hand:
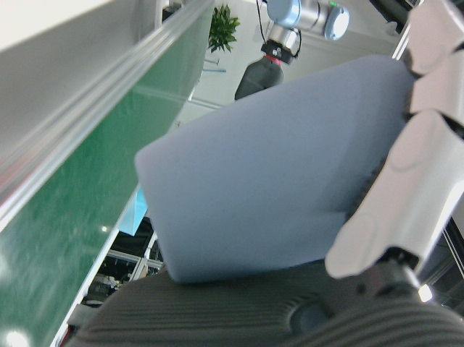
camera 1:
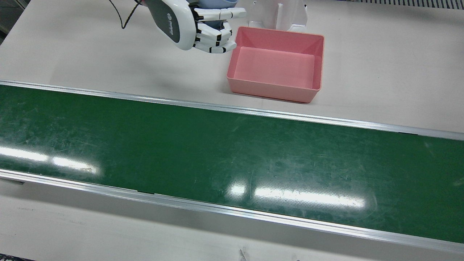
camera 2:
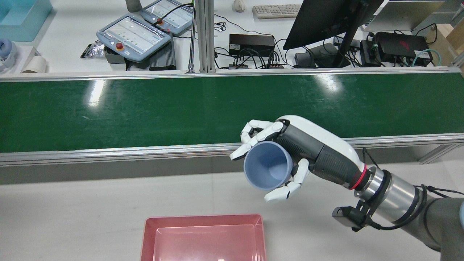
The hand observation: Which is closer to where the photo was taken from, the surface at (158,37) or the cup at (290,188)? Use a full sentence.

Of the surface at (158,37) and the cup at (290,188), the one in front from the camera's view is the cup at (290,188).

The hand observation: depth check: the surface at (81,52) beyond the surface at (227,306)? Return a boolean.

True

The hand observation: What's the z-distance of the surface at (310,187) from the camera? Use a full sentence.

The surface at (310,187) is at a depth of 10.7 cm.

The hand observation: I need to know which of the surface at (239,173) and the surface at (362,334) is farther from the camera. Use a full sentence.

Measured from the camera, the farther of the surface at (239,173) and the surface at (362,334) is the surface at (239,173).

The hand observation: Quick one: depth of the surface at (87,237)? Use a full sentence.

Measured from the camera, the surface at (87,237) is 55.0 cm away.

